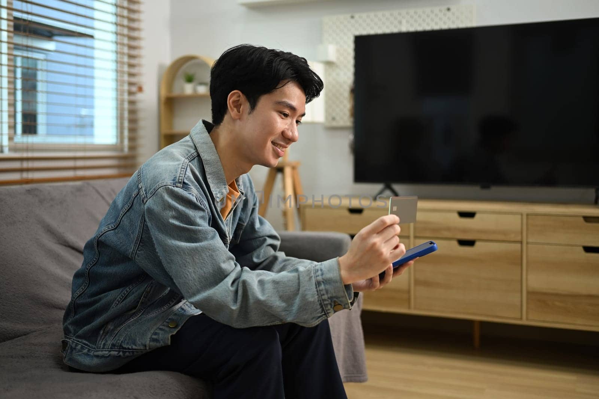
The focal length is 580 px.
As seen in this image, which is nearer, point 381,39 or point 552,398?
point 552,398

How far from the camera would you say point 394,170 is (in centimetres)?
290

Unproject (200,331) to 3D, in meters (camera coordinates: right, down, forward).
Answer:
(-0.21, 0.28, 1.22)

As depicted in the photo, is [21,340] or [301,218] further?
[301,218]

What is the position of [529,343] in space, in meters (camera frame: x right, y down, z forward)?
(1.11, 0.70, 2.80)

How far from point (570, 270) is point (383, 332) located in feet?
3.28

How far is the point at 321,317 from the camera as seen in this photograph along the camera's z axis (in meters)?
1.11

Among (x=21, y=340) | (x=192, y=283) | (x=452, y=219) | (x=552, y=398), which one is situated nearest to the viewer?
(x=192, y=283)

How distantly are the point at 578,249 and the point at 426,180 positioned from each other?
0.75 m

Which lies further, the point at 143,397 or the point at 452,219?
the point at 452,219

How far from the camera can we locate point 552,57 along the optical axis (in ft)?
8.46

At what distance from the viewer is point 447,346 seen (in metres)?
2.79

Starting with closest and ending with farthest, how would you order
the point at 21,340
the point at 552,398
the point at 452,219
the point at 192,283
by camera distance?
the point at 192,283, the point at 21,340, the point at 552,398, the point at 452,219

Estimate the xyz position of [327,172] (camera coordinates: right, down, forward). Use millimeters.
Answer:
(154, -148, 3232)

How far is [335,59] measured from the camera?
3117mm

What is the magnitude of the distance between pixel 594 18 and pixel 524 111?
1.56ft

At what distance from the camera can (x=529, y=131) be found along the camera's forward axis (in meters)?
2.63

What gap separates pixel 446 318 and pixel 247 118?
2.07 metres

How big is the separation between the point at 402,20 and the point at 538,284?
1.47 meters

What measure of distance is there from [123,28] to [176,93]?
1.53ft

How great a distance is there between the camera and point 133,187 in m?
1.22

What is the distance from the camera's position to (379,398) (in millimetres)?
2164

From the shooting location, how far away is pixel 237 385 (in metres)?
1.18
